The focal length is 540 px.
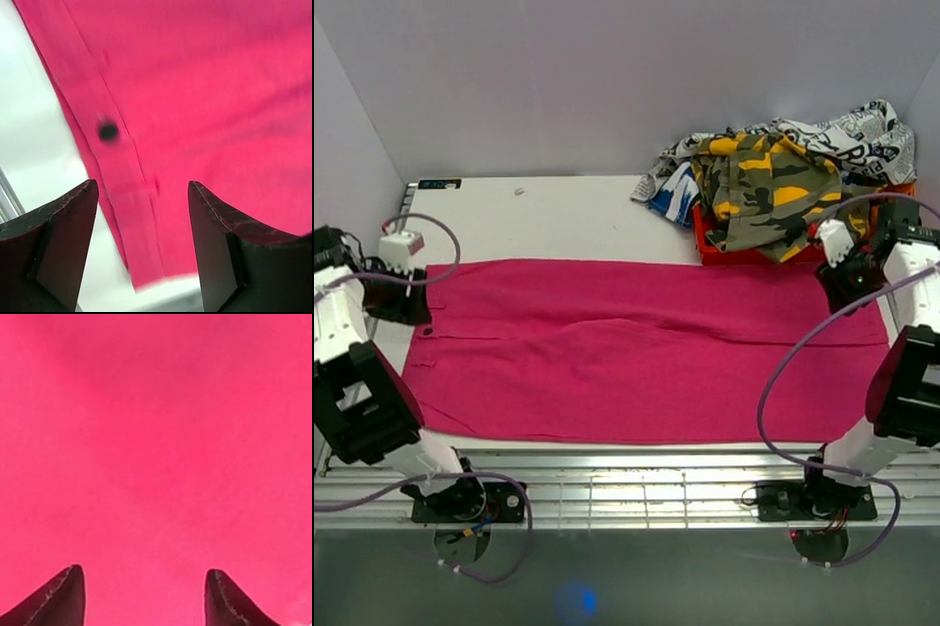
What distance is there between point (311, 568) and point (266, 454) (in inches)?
2.78

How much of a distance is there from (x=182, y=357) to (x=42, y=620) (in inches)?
6.14

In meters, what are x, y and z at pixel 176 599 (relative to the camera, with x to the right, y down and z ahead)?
(0.011, 0.068, 0.280)

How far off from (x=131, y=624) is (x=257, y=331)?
0.16 meters

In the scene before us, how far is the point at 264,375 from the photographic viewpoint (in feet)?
0.78

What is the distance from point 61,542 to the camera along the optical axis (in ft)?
0.86

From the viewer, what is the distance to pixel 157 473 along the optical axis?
253 mm

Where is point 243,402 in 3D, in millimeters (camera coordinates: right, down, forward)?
(39, -29, 243)

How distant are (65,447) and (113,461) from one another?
22 mm

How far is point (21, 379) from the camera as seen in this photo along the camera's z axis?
0.23 meters

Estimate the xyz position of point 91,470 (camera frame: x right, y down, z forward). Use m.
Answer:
(-0.029, 0.001, 0.250)

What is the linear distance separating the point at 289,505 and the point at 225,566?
0.04m

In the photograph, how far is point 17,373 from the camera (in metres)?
0.23

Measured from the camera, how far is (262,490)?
10.22 inches

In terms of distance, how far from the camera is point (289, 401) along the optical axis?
0.24m

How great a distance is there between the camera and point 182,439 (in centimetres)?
24.7

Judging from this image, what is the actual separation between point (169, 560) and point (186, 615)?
0.04 meters

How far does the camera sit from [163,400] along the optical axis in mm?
240
